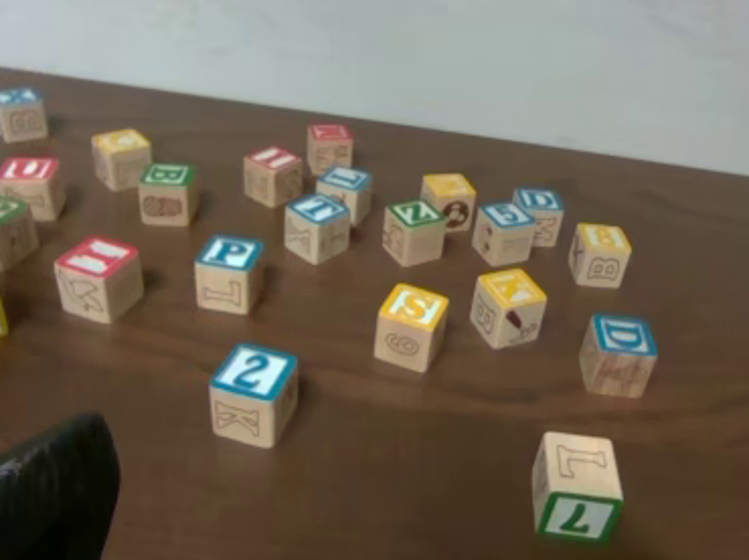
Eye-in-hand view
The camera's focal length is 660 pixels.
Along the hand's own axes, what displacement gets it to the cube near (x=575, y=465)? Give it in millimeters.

54 to the right, then 127 down, then 132 forward

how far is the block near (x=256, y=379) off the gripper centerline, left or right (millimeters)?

81 to the left

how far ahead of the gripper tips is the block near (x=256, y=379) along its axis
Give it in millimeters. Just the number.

159

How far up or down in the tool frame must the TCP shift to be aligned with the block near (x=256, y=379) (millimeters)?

105 down

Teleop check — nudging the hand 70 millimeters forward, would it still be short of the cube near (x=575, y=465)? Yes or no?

yes

